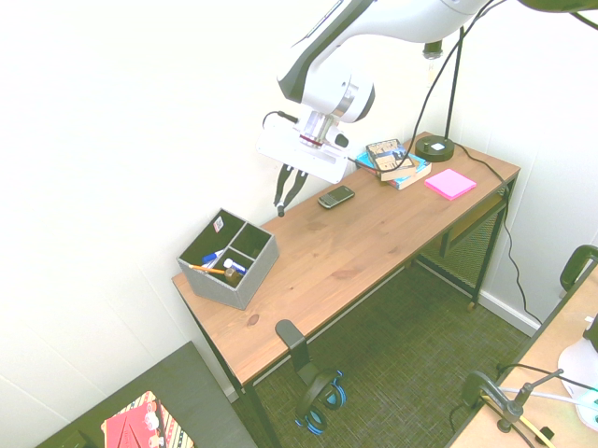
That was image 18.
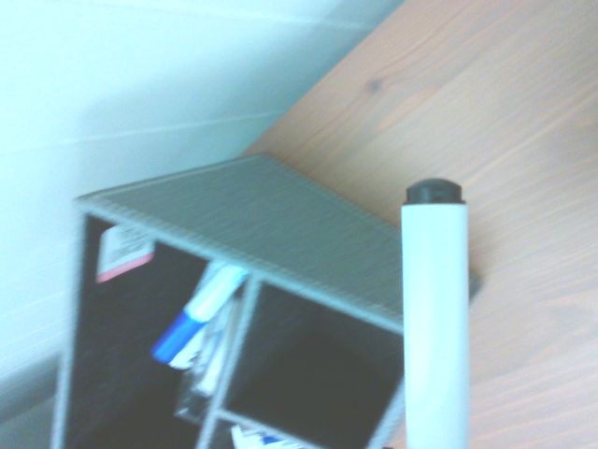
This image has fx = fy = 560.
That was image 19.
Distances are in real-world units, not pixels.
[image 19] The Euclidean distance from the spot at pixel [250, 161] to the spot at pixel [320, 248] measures 87 mm.
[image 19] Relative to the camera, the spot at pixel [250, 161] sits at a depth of 320 mm.
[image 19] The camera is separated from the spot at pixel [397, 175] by 303 mm.
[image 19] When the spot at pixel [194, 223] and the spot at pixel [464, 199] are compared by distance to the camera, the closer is the spot at pixel [194, 223].
